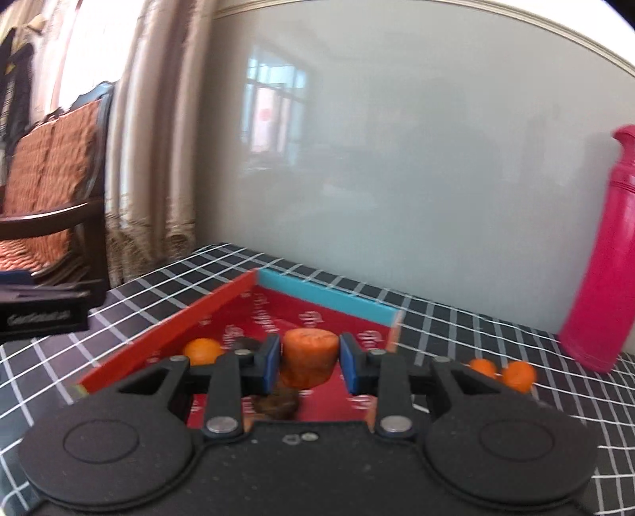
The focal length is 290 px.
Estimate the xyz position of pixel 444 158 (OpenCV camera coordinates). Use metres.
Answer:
(0.216, -0.178, 0.415)

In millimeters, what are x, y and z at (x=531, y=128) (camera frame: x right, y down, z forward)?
(356, -228, 333)

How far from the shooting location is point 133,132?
46.2 cm

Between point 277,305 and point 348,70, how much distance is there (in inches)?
16.35

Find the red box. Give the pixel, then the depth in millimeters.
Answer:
(222, 302), 287 millimeters

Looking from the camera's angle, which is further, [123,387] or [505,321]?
[505,321]

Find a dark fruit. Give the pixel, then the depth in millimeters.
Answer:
(278,404), 202 millimeters

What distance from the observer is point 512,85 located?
1.057ft

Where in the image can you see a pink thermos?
(607, 269)

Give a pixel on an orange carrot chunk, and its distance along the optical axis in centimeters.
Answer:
[308, 357], 11.8 centimeters

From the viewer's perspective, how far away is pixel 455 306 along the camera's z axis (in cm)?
47.1

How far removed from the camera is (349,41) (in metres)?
0.409

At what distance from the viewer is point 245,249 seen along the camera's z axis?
0.561 m

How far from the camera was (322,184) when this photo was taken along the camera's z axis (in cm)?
51.3

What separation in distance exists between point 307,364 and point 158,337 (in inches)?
5.85

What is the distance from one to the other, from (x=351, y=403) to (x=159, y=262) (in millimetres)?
542

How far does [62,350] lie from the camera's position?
0.219 m

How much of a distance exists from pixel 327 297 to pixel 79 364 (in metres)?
0.274

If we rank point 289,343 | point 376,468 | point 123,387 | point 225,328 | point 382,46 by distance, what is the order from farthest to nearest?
point 382,46, point 225,328, point 289,343, point 123,387, point 376,468

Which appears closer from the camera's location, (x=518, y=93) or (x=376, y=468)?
(x=376, y=468)

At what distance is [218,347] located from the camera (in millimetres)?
237
